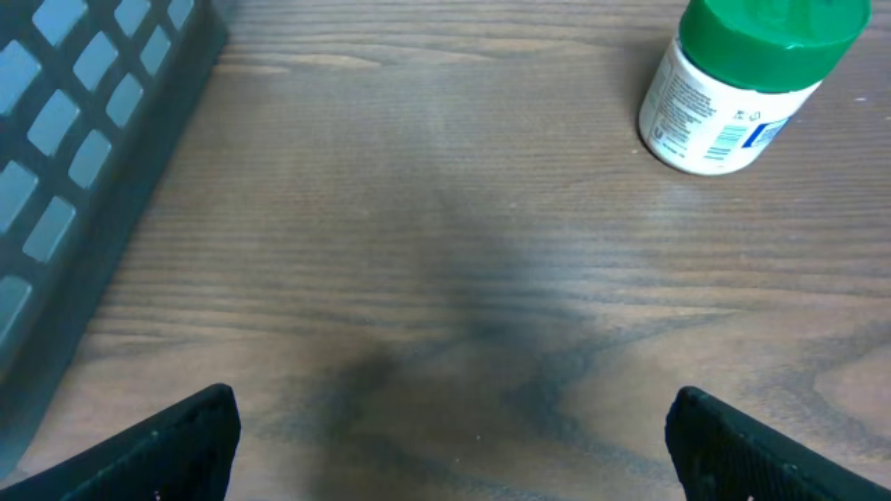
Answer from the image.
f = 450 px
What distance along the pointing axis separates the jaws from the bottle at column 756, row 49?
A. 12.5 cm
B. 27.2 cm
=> A
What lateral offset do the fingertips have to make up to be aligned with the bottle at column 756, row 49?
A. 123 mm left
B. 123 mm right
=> B
